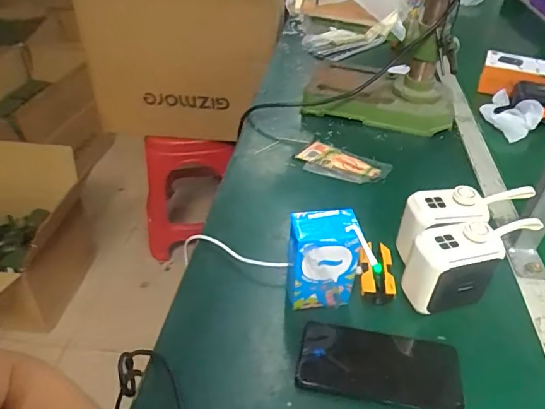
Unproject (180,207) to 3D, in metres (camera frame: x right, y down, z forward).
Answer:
(-0.407, 0.013, 1.999)

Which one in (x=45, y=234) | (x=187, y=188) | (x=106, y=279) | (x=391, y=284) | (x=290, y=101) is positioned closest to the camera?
(x=391, y=284)

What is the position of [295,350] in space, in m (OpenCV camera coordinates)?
(0.024, 0.148, 0.444)

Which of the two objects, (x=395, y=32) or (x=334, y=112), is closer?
(x=395, y=32)

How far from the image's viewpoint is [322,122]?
2.742 ft

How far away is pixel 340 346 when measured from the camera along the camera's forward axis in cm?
53.3

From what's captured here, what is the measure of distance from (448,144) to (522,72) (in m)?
0.301

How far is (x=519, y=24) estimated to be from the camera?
1564 millimetres

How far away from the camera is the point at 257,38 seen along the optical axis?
136.2 centimetres

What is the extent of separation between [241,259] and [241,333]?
0.325 feet

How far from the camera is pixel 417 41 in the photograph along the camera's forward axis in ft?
2.514

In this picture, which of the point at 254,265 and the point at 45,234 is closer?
the point at 254,265

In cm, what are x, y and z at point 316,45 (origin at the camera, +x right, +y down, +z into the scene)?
(11.6, -41.2, 112.9)

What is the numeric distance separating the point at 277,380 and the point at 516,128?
0.660m

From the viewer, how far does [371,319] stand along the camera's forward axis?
18.67 inches

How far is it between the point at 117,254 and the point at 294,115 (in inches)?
42.67

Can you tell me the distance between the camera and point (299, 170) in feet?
2.284

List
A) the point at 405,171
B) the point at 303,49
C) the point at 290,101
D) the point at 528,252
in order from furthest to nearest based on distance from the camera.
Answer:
the point at 303,49
the point at 290,101
the point at 405,171
the point at 528,252

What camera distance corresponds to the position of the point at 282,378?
0.420m

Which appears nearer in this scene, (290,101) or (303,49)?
(290,101)

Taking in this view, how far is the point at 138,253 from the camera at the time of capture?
1670mm

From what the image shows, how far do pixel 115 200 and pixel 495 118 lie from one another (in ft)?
5.584

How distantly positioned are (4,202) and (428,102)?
4.765ft
